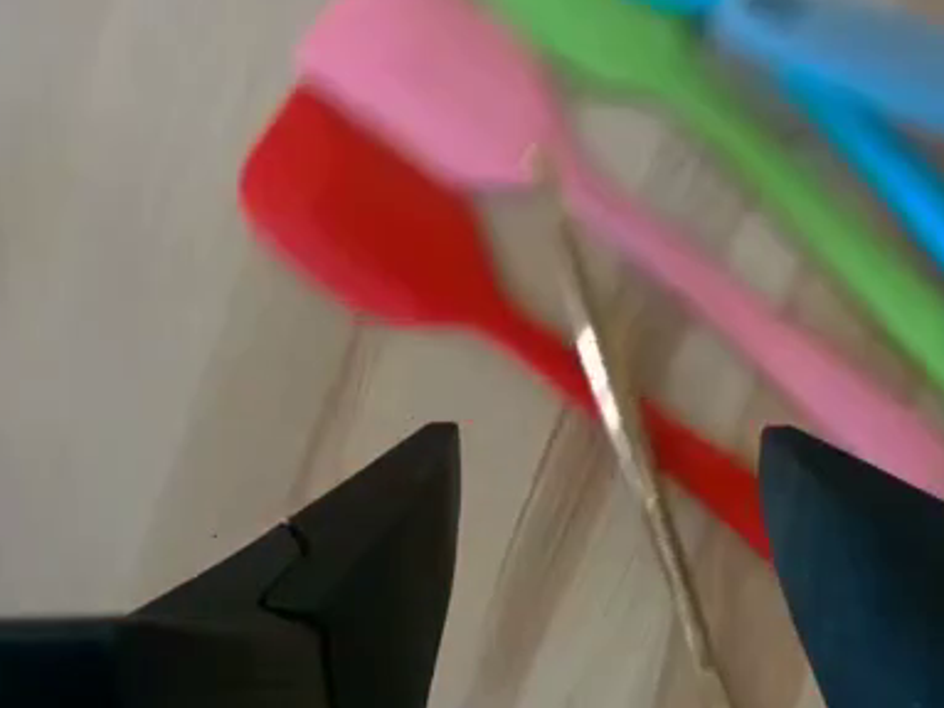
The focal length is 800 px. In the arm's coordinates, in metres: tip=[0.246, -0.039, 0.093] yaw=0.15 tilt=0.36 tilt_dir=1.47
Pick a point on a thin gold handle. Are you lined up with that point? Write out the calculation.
Thin gold handle: pixel (632, 472)
Where the gripper would land: (547, 395)
Gap right in the picture ≈ 0.021 m
Gap up in the picture ≈ -0.019 m
Picture right, in the arm's axes = (cos(yaw), sin(yaw)) = (cos(0.15), sin(0.15)) = (0.989, 0.149)
Picture up, in the arm's axes = (-sin(yaw), cos(yaw)) = (-0.149, 0.989)
Move = gap right × picture right + gap up × picture up = 0.021 × (0.989, 0.149) + (-0.019) × (-0.149, 0.989) = (0.024, -0.016) m
Goal = tip + move = (0.246, -0.039) + (0.024, -0.016) = (0.270, -0.055) m
Length of the move = √(0.024² + (-0.016)²) = 0.029 m
Lined up (within 0.02 m)? 0.029 ≥ 0.02, so no
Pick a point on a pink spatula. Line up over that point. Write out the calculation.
Pink spatula: pixel (447, 92)
Where the gripper would land: (547, 395)
Gap right in the picture ≈ -0.025 m
Gap up in the picture ≈ 0.074 m
Picture right, in the arm's axes = (cos(yaw), sin(yaw)) = (cos(0.15), sin(0.15)) = (0.989, 0.149)
Picture up, in the arm's axes = (-sin(yaw), cos(yaw)) = (-0.149, 0.989)
Move = gap right × picture right + gap up × picture up = -0.025 × (0.989, 0.149) + 0.074 × (-0.149, 0.989) = (-0.036, 0.069) m
Goal = tip + move = (0.246, -0.039) + (-0.036, 0.069) = (0.210, 0.030) m
Length of the move = √((-0.036)² + 0.069²) = 0.078 m
Already lined up (within 0.02 m)? 0.078 ≥ 0.02, so no
